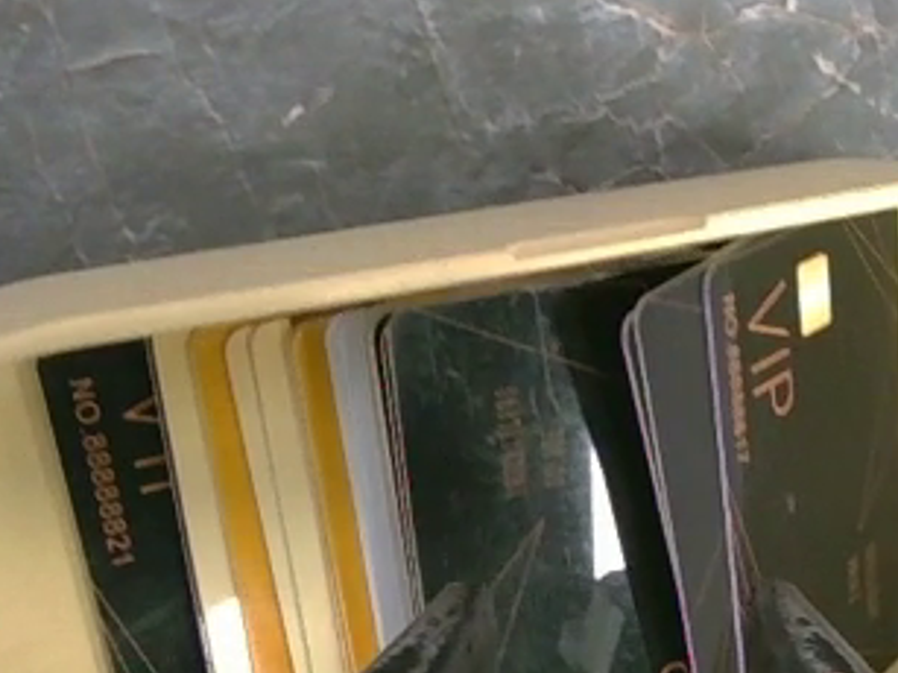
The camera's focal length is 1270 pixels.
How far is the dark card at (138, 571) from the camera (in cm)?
15.7
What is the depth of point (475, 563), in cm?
16.6
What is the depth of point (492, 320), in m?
0.159
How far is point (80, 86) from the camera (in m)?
0.152
